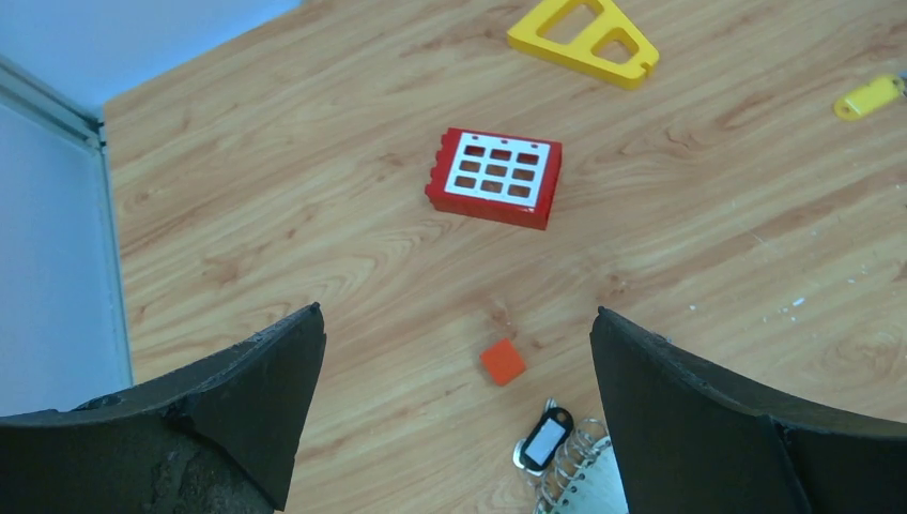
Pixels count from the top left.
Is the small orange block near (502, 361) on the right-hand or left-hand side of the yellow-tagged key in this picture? left
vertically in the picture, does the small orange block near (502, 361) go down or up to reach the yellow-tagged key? up
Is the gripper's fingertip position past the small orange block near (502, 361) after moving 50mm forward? no
